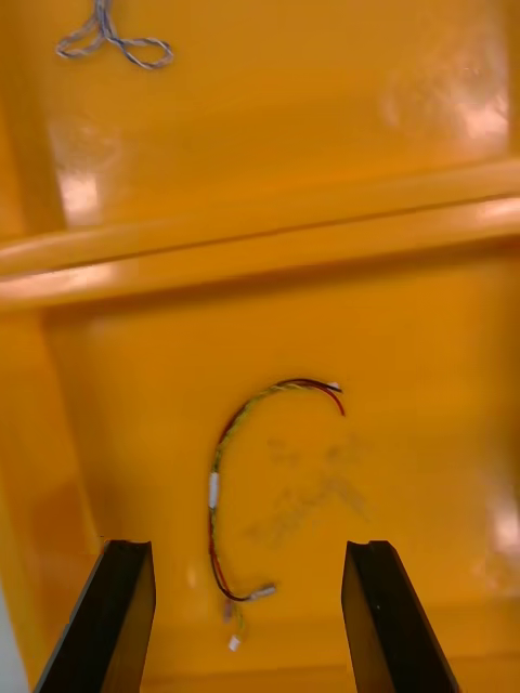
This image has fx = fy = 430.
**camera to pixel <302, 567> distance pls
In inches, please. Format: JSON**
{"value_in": 10.7}

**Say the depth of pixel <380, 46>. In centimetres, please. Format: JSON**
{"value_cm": 21.8}

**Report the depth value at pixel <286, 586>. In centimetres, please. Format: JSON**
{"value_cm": 27.5}

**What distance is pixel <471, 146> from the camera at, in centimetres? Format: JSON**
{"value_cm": 22.5}

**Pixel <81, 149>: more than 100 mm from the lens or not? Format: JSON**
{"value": true}

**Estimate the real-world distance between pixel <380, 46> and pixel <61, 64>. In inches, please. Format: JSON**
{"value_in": 6.7}

